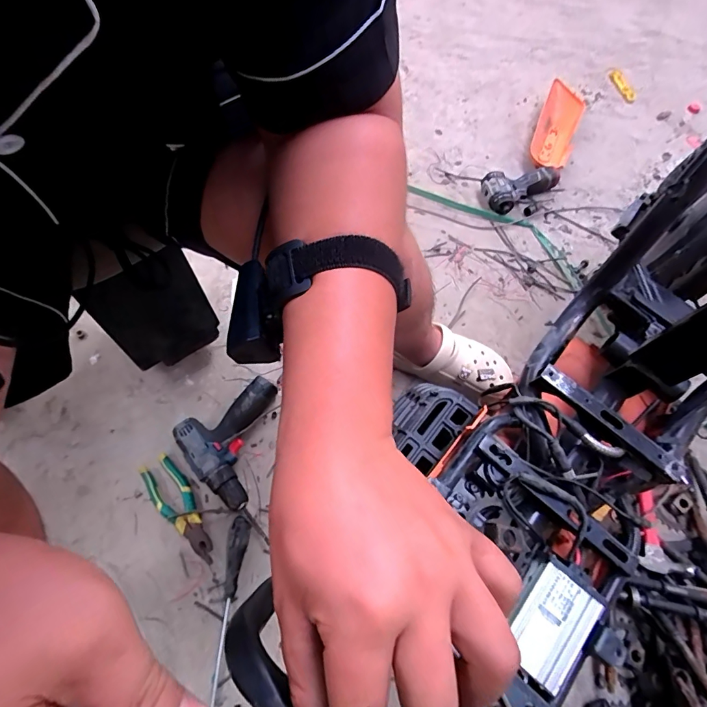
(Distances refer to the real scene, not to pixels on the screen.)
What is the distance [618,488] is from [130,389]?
0.804 metres

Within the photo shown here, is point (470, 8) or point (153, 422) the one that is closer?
point (153, 422)

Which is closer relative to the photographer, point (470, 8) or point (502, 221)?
point (502, 221)

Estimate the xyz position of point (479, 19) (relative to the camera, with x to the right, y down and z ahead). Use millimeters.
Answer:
(412, -1093, 1359)

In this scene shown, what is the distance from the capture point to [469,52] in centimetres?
127.9

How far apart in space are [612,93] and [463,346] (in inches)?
38.44

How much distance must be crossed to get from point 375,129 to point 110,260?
0.311 metres

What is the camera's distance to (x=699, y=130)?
110.0cm

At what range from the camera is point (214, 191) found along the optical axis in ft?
1.172

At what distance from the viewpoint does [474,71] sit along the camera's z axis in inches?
49.30

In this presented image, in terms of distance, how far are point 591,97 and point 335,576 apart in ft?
4.817

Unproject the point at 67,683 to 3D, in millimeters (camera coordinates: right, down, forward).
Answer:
(-85, 98, 123)

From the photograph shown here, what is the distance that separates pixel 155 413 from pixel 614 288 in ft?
2.548

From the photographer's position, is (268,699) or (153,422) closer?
(268,699)

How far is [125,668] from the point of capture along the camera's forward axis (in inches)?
5.41

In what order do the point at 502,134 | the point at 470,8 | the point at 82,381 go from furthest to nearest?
the point at 470,8
the point at 502,134
the point at 82,381

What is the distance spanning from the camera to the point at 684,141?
1.078 metres

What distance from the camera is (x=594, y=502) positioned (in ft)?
1.533

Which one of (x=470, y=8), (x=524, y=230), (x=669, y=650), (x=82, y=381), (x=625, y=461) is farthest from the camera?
(x=470, y=8)

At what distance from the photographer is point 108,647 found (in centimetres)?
13.2

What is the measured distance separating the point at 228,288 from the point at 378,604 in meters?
0.833

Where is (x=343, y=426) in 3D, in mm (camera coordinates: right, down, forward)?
(-5, 36, 204)

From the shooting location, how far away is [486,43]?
1.295m
